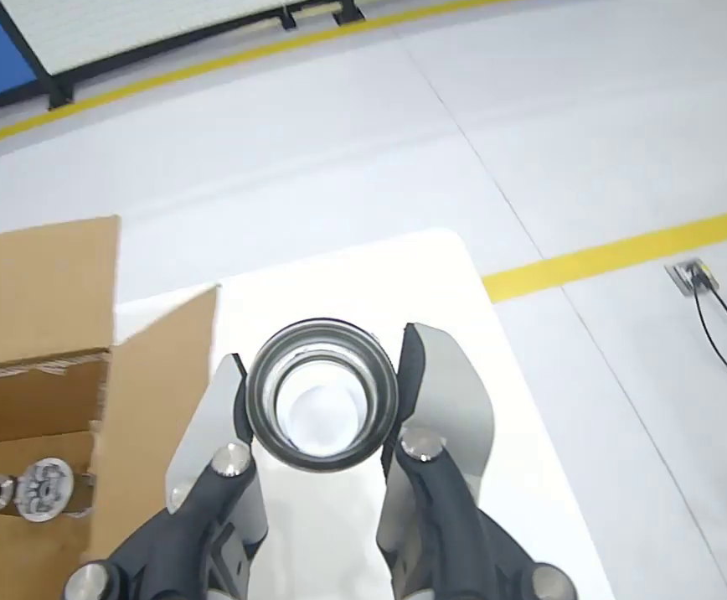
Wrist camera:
Question: Is the disc at (46, 487) or the surface at (153, 36) the nearer one?
Answer: The disc at (46, 487) is closer.

Question: Depth to the surface at (67, 204), please. Give it in feet.
Answer: The depth is 5.1ft.

Question: How far is the surface at (459, 285) from me, looking through this camera? Give it in feet.
Answer: Somewhere near 1.6ft.

